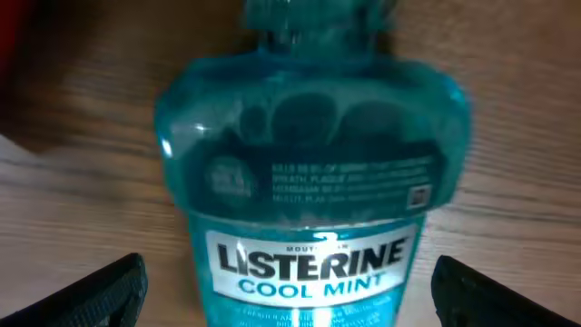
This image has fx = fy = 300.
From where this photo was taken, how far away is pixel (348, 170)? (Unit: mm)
Depth: 69 mm.
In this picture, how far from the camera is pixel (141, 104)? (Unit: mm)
Pixel (141, 104) sits about 96 mm away.
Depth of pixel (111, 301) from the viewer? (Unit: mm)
The depth is 77 mm.
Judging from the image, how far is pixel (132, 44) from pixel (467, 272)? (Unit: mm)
roughly 116 mm
